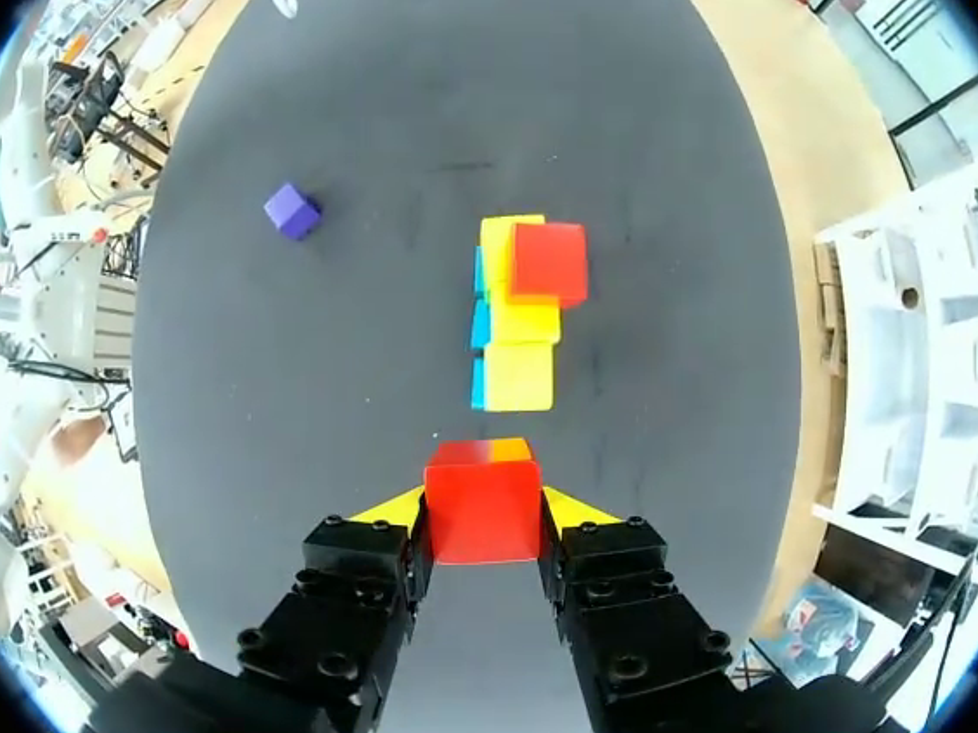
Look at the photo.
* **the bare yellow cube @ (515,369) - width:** 1 in
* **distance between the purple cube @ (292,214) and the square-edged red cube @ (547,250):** 8 in
